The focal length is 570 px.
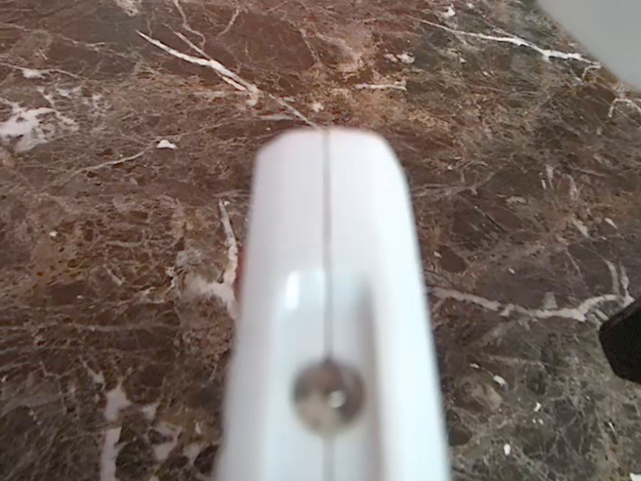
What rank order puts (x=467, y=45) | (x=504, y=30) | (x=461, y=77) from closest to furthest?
1. (x=461, y=77)
2. (x=467, y=45)
3. (x=504, y=30)

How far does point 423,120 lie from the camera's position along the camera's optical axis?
1.226 feet

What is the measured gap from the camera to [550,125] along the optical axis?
428 mm

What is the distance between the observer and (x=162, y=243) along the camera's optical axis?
25.3 cm

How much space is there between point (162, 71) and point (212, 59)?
3.4cm

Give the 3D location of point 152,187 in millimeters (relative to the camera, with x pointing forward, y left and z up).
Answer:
(267, 78, 25)

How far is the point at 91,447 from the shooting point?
202 mm

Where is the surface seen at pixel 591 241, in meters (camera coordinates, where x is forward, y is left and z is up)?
(0.361, -0.172, 0.002)

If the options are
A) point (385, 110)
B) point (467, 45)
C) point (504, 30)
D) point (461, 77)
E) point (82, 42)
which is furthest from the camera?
point (504, 30)

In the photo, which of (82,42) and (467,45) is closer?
(82,42)

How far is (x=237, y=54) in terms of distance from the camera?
13.57 inches

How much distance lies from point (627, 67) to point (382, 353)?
0.212 feet

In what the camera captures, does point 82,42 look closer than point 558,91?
Yes

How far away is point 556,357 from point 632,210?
0.534 ft

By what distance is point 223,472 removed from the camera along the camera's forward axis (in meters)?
0.069

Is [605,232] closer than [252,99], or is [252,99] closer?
[252,99]

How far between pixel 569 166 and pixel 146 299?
0.309 metres

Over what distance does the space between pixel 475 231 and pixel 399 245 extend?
0.262 meters

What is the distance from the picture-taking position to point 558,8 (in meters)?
0.097

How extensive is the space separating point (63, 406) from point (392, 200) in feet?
0.547

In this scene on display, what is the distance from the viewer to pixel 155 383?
220mm

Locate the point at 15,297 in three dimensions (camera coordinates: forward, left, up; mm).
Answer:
(219, 112, -18)

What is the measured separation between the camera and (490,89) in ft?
1.409
